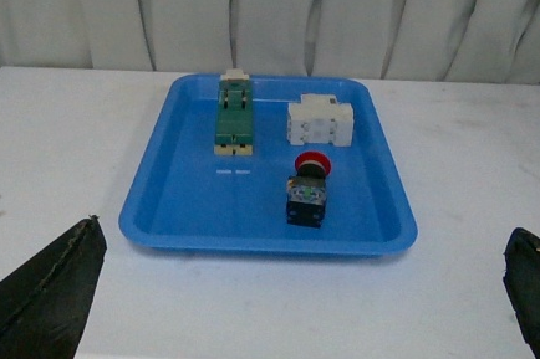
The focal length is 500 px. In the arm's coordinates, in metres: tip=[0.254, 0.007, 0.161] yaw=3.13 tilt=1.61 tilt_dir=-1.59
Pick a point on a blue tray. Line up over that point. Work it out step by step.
Blue tray: at (195, 199)
Spot straight below the gripper: below the image
Gap right in the image ≈ -0.058 m
Gap up in the image ≈ 0.329 m
Image right, in the arm's axes = (cos(yaw), sin(yaw)) = (cos(3.13), sin(3.13)) = (-1.000, 0.012)
Image up, in the arm's axes = (-sin(yaw), cos(yaw)) = (-0.012, -1.000)
Move = gap right × image right + gap up × image up = -0.058 × (-1.000, 0.012) + 0.329 × (-0.012, -1.000) = (0.054, -0.330) m
Target = tip + move = (0.254, 0.007) + (0.054, -0.330) = (0.308, -0.323) m
Length of the move = √(0.054² + (-0.330)²) = 0.334 m
Already lined up (within 0.02 m)? 0.334 ≥ 0.02, so no
